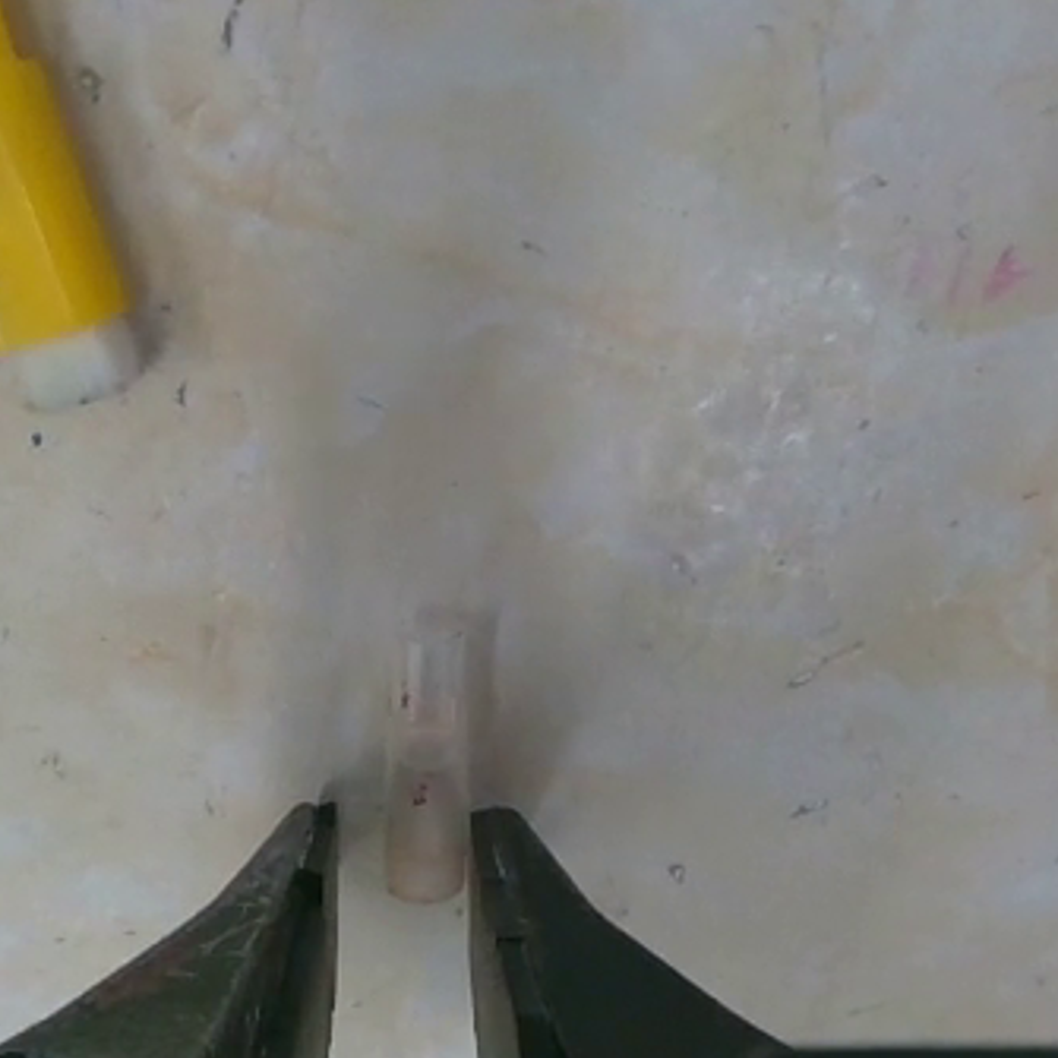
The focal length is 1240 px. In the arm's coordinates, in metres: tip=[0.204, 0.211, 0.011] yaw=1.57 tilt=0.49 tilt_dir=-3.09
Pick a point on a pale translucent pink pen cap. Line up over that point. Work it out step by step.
Pale translucent pink pen cap: pixel (431, 753)
Where the gripper would land: (408, 811)
Error right in the picture ≈ 0.003 m
Error up in the picture ≈ 0.008 m
Picture right, in the arm's axes = (cos(yaw), sin(yaw)) = (cos(1.57), sin(1.57)) = (0.001, 1.000)
Picture up, in the arm's axes = (-sin(yaw), cos(yaw)) = (-1.000, 0.001)
Move = error right × picture right + error up × picture up = 0.003 × (0.001, 1.000) + 0.008 × (-1.000, 0.001) = (-0.008, 0.003) m
Target = tip + move = (0.204, 0.211) + (-0.008, 0.003) = (0.196, 0.214) m
Distance to move = √((-0.008)² + 0.003²) = 0.009 m
Lined up before moving (within 0.02 m)? 0.009 < 0.02, so yes
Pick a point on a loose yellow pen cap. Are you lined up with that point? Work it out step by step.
Loose yellow pen cap: pixel (11, 178)
Where the gripper would land: (408, 811)
Error right in the picture ≈ -0.035 m
Error up in the picture ≈ 0.072 m
Picture right, in the arm's axes = (cos(yaw), sin(yaw)) = (cos(1.57), sin(1.57)) = (0.001, 1.000)
Picture up, in the arm's axes = (-sin(yaw), cos(yaw)) = (-1.000, 0.001)
Move = error right × picture right + error up × picture up = -0.035 × (0.001, 1.000) + 0.072 × (-1.000, 0.001) = (-0.072, -0.035) m
Target = tip + move = (0.204, 0.211) + (-0.072, -0.035) = (0.132, 0.176) m
Distance to move = √((-0.072)² + (-0.035)²) = 0.080 m
Lined up (within 0.02 m)? 0.080 ≥ 0.02, so no
